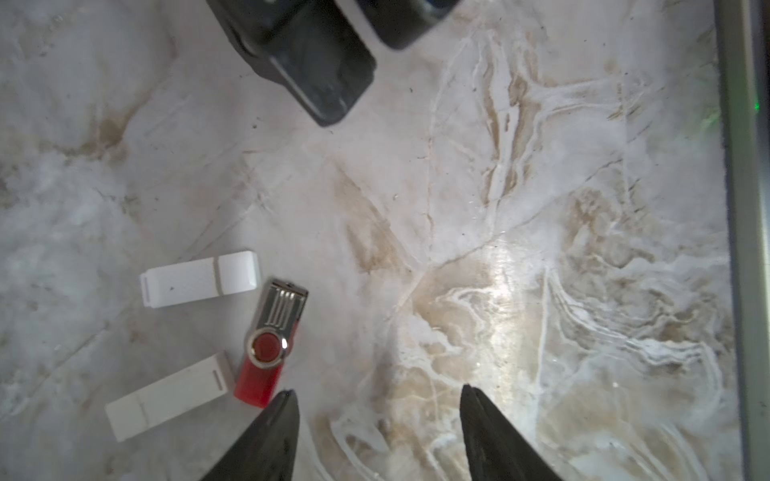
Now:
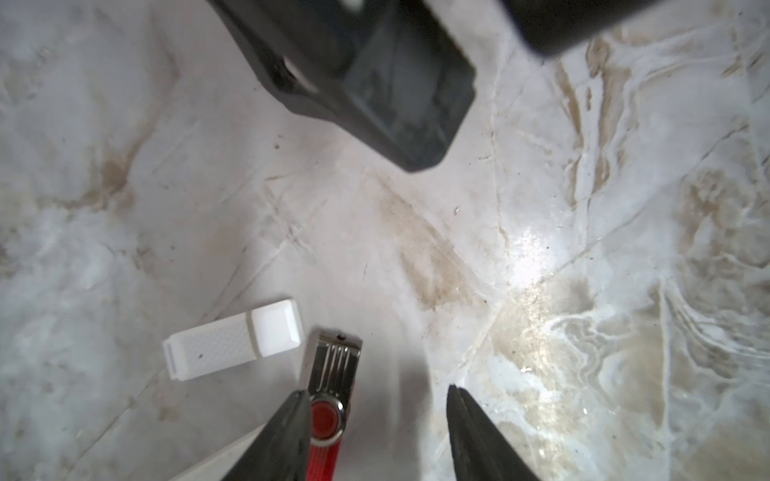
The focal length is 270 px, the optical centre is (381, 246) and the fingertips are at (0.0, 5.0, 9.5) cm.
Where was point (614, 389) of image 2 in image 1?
[502, 349]
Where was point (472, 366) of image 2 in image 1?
[394, 321]
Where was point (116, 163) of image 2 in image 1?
[114, 122]
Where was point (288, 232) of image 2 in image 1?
[256, 198]
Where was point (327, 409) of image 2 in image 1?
[271, 339]
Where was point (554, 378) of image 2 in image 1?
[457, 337]
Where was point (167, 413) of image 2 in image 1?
[137, 336]
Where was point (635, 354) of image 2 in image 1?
[520, 324]
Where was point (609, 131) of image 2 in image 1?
[520, 150]
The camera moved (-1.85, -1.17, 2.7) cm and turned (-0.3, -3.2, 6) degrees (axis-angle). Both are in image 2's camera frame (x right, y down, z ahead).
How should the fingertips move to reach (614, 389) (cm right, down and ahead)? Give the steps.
Same point in image 1: (502, 349)
Lens distortion: small
With the camera's turn undone = (502, 349) rotated by (0.3, 3.2, -6) degrees = (531, 336)
Parallax in x = 531 − 614 = -83 px
Pixels from centre = 531 − 381 = 150 px
Depth = (focal length × move right − pixels from centre × move ahead) / parallax = (270 × (-1.85) − 150 × 2.7) / (-83) = (-499.5 − 405) / (-83) = -904.5 / (-83) = 10.9 cm
Right of the camera ≈ 9.5 cm
Down from the camera ≈ 5.4 cm
From the fingertips = (right, down, depth) − fingertips = (9.5, 5.4, 10.9) − (0.0, 5.0, 9.5) = (9.5, 0.4, 1.4) cm
If I closed now, would that point be between the fingertips? no
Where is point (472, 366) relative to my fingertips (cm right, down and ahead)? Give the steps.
Same point in image 1: (394, 321)
Lens distortion: small
With the camera's turn undone = (394, 321) rotated by (0.3, 3.2, -6) degrees = (417, 317)
Parallax in x = 417 − 472 = -55 px
Pixels from centre = 417 − 381 = 36 px
Depth = (focal length × move right − pixels from centre × move ahead) / parallax = (270 × (-1.85) − 36 × 2.7) / (-55) = (-499.5 − 97.2) / (-55) = -596.7 / (-55) = 10.8 cm
Right of the camera ≈ 3.7 cm
Down from the camera ≈ 4.5 cm
From the fingertips = (right, down, depth) − fingertips = (3.7, 4.5, 10.8) − (0.0, 5.0, 9.5) = (3.7, -0.5, 1.3) cm
If I closed now, would that point be between the fingertips? maybe
